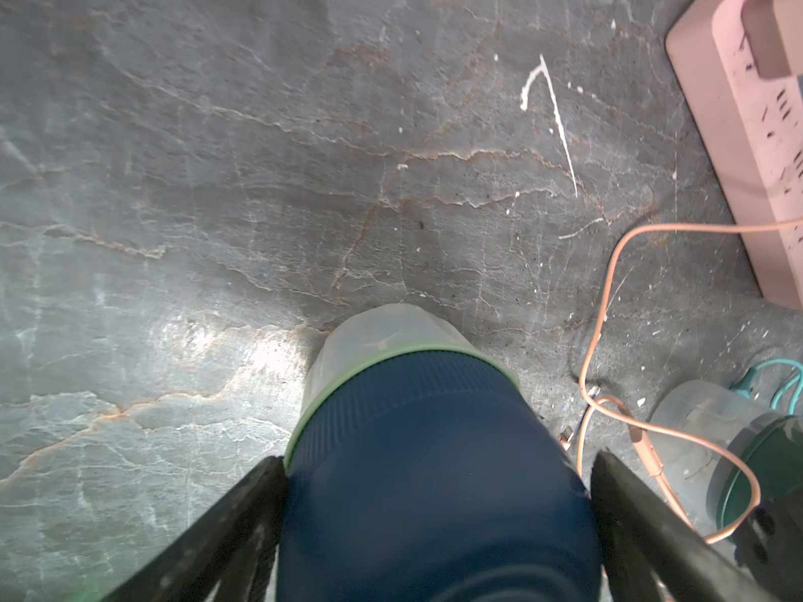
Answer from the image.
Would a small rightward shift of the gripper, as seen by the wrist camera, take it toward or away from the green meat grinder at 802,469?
toward
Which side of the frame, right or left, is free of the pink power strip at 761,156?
left
